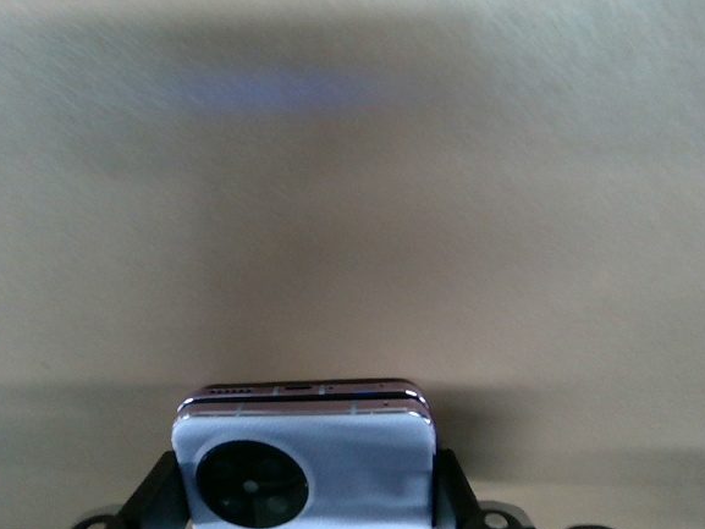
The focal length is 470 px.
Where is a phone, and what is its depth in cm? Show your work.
Position in the image: (307, 474)
Edges: (183, 481), (431, 481)
Span in pixels = 431 - 183 = 248 px
True span ~ 7.0 cm
Distance = focal length * true span / span in pixels = 470 * 7.0 / 248 = 13.3 cm
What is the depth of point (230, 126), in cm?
10.7
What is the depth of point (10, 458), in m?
0.161
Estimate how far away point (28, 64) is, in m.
0.105
